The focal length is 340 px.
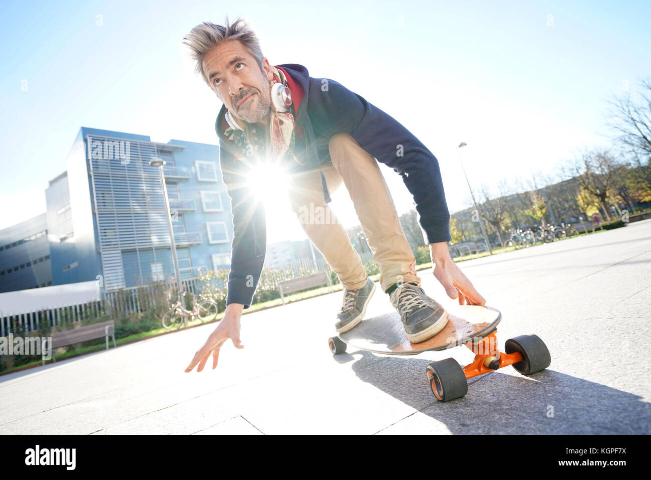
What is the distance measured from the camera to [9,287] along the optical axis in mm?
27281

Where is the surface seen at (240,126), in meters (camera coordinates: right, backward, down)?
(-0.46, -1.80, -0.61)

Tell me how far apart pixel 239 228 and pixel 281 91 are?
2.40 ft

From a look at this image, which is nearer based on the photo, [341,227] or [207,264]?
[341,227]

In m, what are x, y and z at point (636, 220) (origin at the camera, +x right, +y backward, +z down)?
(21.03, -22.73, -1.29)

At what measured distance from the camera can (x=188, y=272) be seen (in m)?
20.9

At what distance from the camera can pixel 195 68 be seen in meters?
1.83

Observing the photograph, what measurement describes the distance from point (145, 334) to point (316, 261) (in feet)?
27.3

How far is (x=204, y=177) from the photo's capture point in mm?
23406

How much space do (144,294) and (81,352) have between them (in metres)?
4.01

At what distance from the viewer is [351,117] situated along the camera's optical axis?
1.52 m

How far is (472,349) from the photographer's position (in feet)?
3.54

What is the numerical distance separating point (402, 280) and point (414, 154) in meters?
0.53

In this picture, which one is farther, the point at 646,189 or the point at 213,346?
the point at 646,189

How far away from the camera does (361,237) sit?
20984 millimetres

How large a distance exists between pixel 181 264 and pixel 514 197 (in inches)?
1543

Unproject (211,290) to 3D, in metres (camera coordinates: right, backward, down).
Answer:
(-4.84, -14.21, 2.14)

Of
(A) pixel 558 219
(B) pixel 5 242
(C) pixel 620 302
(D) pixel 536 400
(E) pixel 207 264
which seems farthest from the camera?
(A) pixel 558 219

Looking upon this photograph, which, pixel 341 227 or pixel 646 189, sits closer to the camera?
pixel 341 227

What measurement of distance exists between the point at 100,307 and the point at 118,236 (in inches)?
314

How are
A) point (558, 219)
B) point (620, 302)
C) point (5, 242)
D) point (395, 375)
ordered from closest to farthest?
point (395, 375) → point (620, 302) → point (5, 242) → point (558, 219)

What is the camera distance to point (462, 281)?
4.19ft

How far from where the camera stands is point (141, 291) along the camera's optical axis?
478 inches
